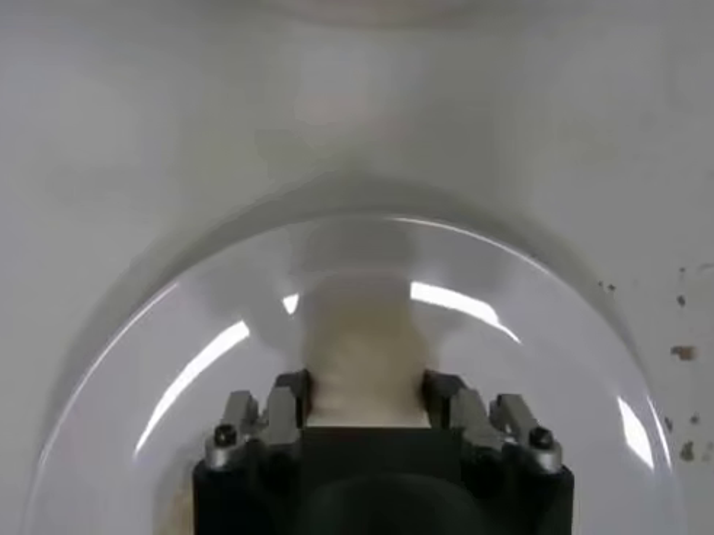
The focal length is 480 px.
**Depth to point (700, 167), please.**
27.3 cm

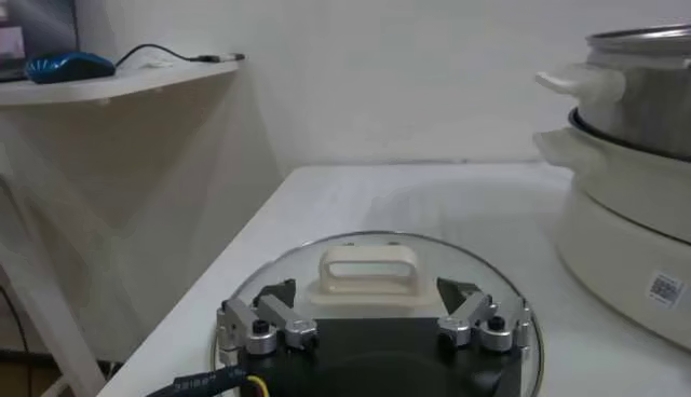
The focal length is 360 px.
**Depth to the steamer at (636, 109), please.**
25.2 cm

